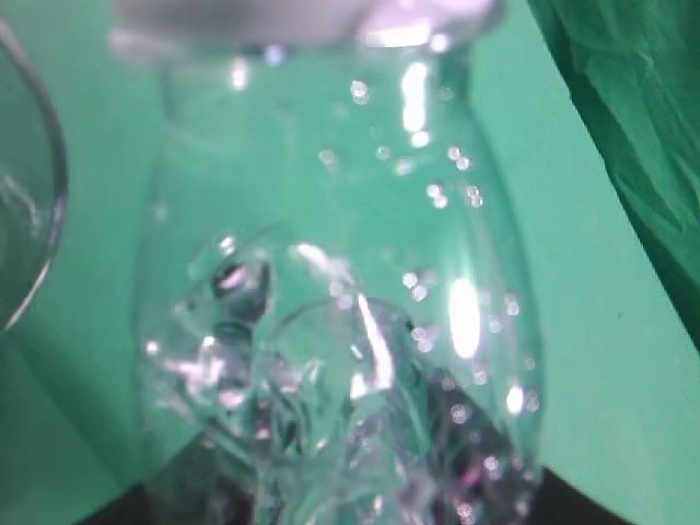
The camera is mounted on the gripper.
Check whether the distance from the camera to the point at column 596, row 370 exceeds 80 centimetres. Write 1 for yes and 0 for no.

0

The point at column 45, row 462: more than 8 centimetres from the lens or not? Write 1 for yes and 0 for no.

1

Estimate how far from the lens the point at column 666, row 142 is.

37.5 centimetres.

